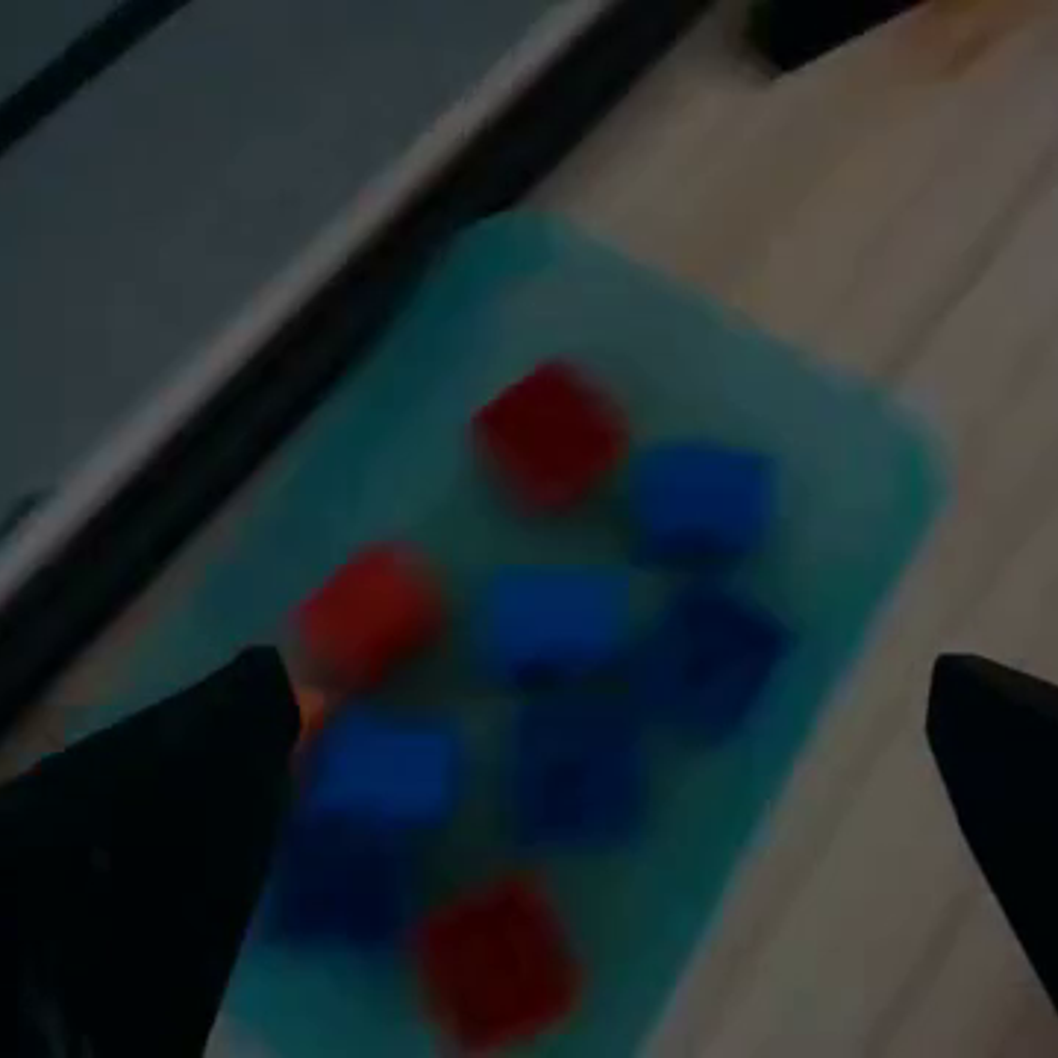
<question>Hey, quick question: would the small blue block at (700,483) be too wide for the gripper if the fingers open to 2 centimetres?</question>
<answer>Yep</answer>
<question>Relative to the small red block at (368,618), where is the small blue block at (700,483) along the camera's left/right, up/down and forward/back axes? Answer in cm. Use signs: + is right and down and forward.</question>
<answer>(+8.3, -3.3, +1.1)</answer>
<question>Is the small red block at (368,618) too wide for the jaws at an opening of 7 centimetres?</question>
<answer>Nope</answer>
